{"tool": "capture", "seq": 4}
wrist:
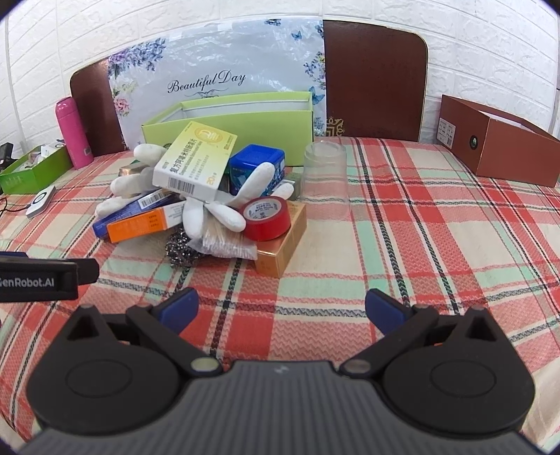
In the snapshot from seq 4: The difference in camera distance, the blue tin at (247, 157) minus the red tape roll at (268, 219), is 3.0 inches.
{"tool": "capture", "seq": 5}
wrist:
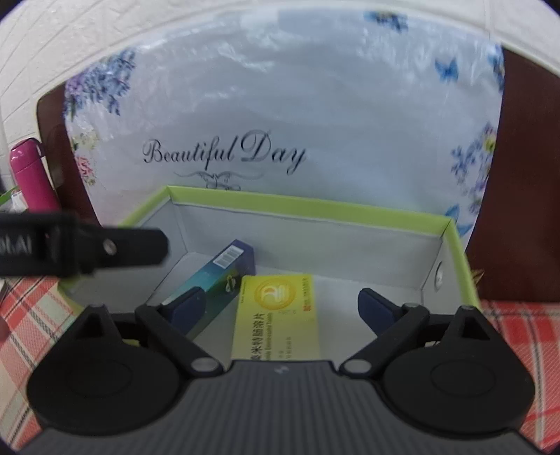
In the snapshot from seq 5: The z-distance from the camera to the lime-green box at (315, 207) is 8.5 inches.
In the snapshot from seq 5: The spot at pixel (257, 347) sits 7.2 inches from the camera.
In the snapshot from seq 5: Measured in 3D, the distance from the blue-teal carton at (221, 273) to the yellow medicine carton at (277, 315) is 2.4 inches.
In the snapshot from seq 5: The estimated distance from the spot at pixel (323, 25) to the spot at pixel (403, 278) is 8.9 inches.
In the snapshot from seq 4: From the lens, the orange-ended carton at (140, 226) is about 7.9 inches away.
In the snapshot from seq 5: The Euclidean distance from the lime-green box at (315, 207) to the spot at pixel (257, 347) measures 4.8 inches.
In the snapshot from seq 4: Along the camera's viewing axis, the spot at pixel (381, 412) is 1.6 inches out.
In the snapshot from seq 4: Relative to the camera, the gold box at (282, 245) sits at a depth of 9.0 inches.
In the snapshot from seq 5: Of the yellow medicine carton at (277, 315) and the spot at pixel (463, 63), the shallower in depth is the spot at pixel (463, 63).
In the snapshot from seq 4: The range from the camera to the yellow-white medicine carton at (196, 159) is 10.0 inches.
